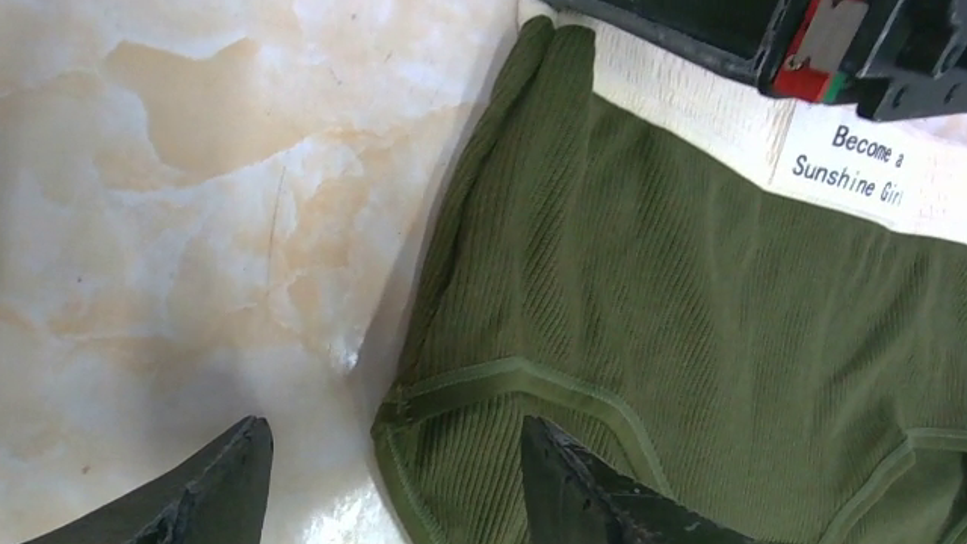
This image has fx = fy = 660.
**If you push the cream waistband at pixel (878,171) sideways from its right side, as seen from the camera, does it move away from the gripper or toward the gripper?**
Toward the gripper

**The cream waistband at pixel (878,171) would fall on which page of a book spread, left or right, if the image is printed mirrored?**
Left

